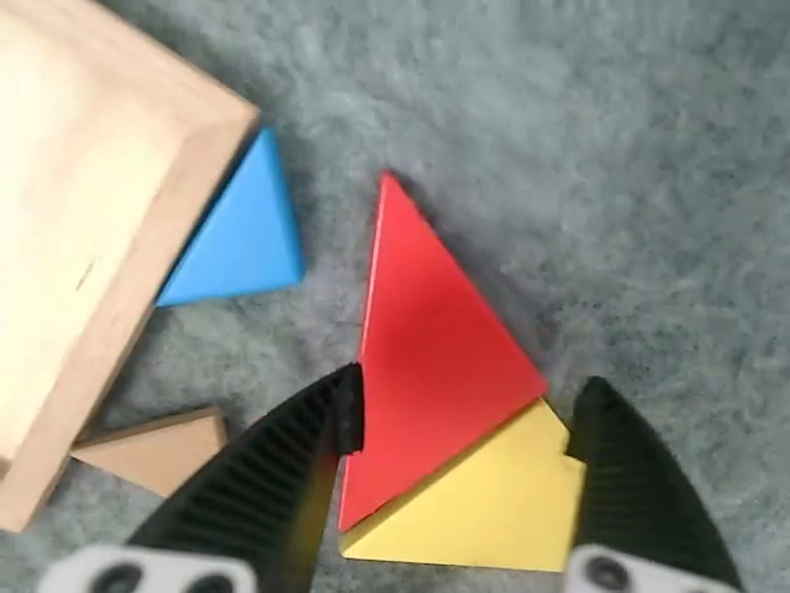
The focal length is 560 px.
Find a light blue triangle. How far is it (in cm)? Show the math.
Pixel: (240, 235)
Endpoints: (206, 212), (302, 271)
Span in pixels = √((302 - 206)² + (271 - 212)²) = 113 px
True span ≈ 2.4 cm
Depth = focal length × true span / span in pixels = 560 × 2.4 / 113 = 11.9 cm
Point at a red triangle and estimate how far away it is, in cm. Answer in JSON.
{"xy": [432, 334], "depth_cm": 13.4}
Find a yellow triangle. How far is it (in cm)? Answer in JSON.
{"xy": [495, 505], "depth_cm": 14.9}
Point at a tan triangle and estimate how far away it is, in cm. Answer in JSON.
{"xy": [154, 451], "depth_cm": 13.6}
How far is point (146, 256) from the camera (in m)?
0.121
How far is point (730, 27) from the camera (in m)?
0.129
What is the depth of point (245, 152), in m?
0.123
